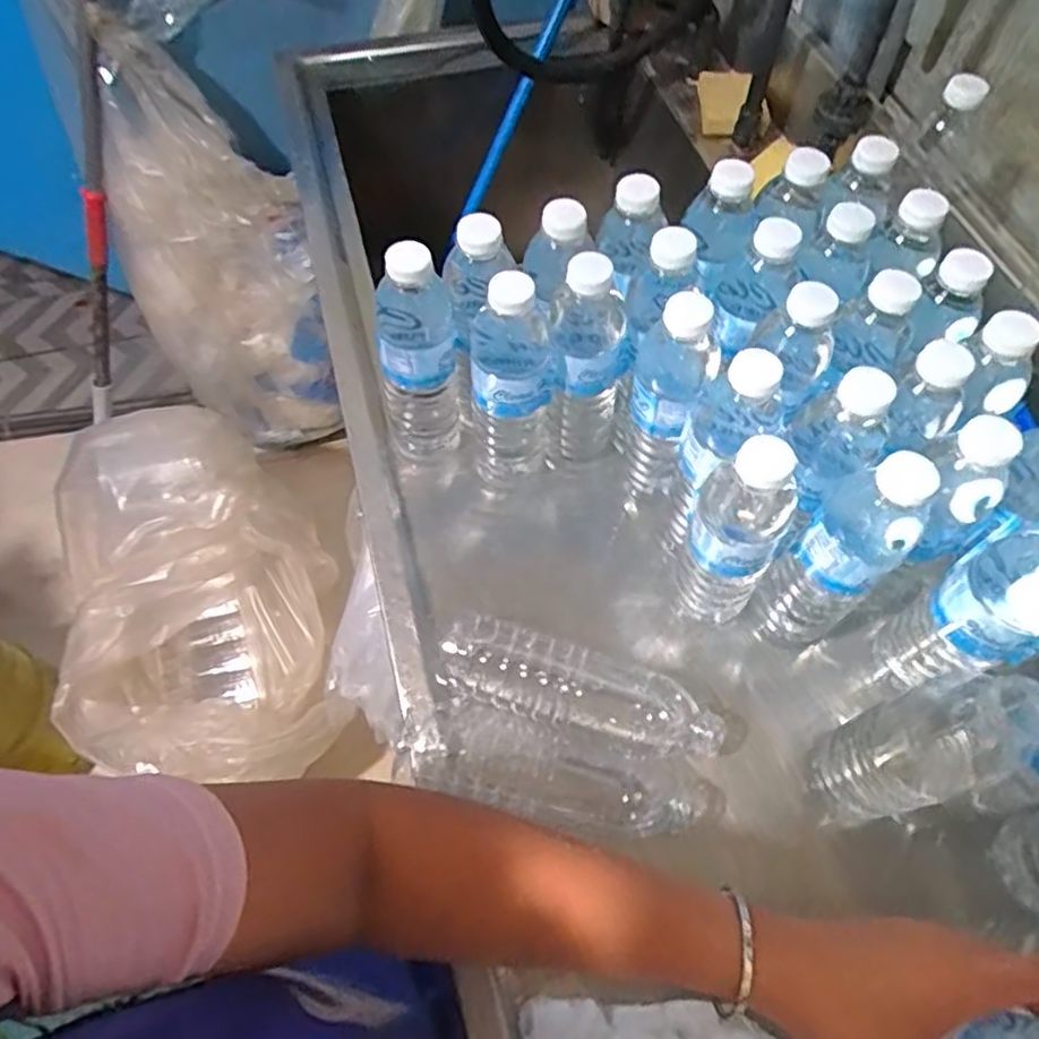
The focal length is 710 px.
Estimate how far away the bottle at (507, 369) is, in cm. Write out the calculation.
Edge pixels: (502, 271), (509, 489)
Physical span ≈ 17.3 cm
Span in the image = sqrt((509 - 502)^2 + (489 - 271)^2) = 218 px
Distance = focal length * physical span / span in the image = 710 * 17.3 / 218 = 56.3 cm
